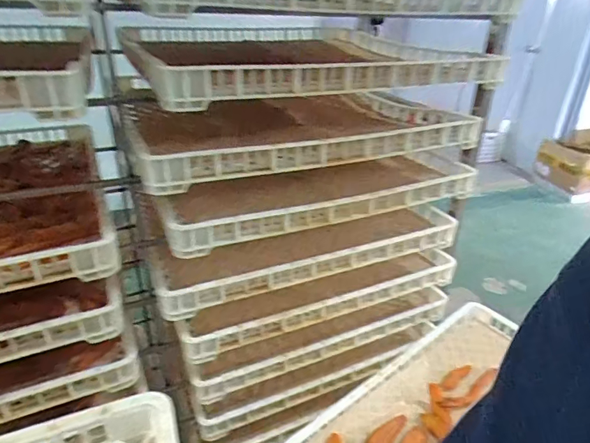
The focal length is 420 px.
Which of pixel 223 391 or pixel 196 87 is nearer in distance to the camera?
pixel 196 87

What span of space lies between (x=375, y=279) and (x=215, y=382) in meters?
0.438

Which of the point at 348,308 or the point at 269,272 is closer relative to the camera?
the point at 269,272

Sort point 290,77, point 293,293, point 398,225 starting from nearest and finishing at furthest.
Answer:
1. point 290,77
2. point 293,293
3. point 398,225

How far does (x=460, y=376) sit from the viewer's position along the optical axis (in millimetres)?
903

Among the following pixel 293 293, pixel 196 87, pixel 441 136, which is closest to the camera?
pixel 196 87

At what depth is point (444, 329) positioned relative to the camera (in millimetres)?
1013

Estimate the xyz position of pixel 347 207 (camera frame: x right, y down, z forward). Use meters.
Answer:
(0.104, -0.028, 0.822)

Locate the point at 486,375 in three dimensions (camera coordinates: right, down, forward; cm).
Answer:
(42.4, 33.9, 91.5)

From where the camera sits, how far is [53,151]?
1059 mm

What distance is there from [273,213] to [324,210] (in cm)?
11.1

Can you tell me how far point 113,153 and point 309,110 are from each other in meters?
0.525

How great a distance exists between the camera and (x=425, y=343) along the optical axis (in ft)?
3.180

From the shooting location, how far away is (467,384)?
89.2 cm

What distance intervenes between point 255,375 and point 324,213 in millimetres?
390

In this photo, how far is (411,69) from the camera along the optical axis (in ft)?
2.466

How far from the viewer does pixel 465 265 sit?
6.772 ft

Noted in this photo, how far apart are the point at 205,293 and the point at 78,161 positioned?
0.508 metres

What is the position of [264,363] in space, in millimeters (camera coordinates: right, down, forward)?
(-65, 309, 920)

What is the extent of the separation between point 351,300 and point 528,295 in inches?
60.98

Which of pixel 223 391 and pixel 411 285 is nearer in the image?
pixel 223 391

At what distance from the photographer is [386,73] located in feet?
2.402

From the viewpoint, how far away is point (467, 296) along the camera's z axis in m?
2.013
